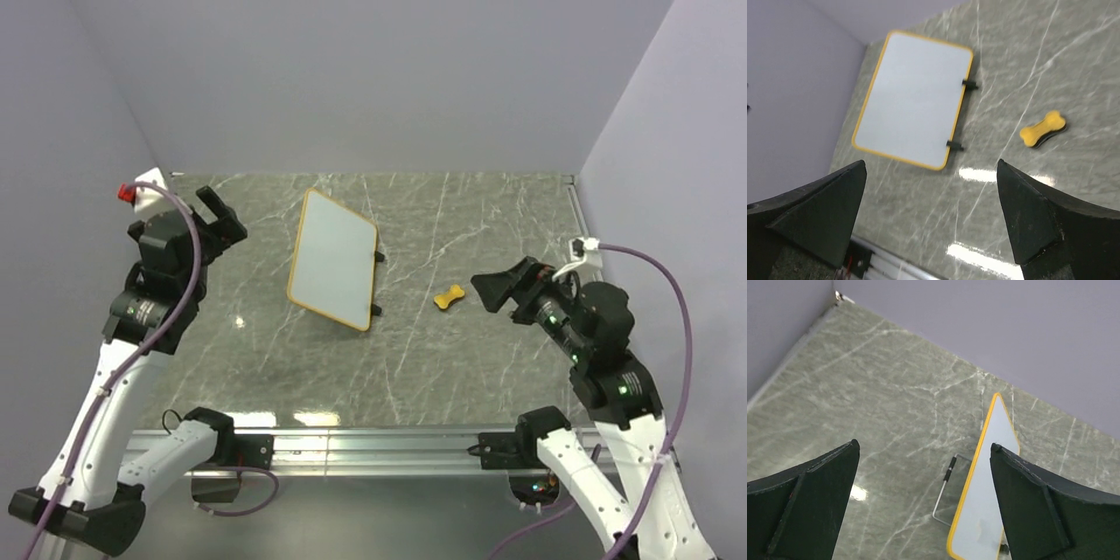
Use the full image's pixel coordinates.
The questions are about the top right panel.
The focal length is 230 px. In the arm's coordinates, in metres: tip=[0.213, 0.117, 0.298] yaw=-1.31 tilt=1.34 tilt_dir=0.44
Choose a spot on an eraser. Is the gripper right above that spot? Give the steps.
Eraser: at (1043, 129)
Going straight down, the gripper lands at: (1051, 207)
Error right in the image ≈ 0.014 m, ignoring height (the point only appears left of the landing spot because of the viewpoint)
Error up in the image ≈ 0.128 m
Image right, in the arm's axes = (cos(yaw), sin(yaw)) = (cos(-1.31), sin(-1.31)) = (0.258, -0.966)
Image up, in the arm's axes = (-sin(yaw), cos(yaw)) = (0.966, 0.258)
Move = error right × image right + error up × image up = 0.014 × (0.258, -0.966) + 0.128 × (0.966, 0.258) = (0.127, 0.020) m
Goal = tip + move = (0.213, 0.117) + (0.127, 0.020) = (0.340, 0.137) m
Length of the move = √(0.127² + 0.020²) = 0.129 m
Lined up (within 0.02 m)? 0.129 ≥ 0.02, so no
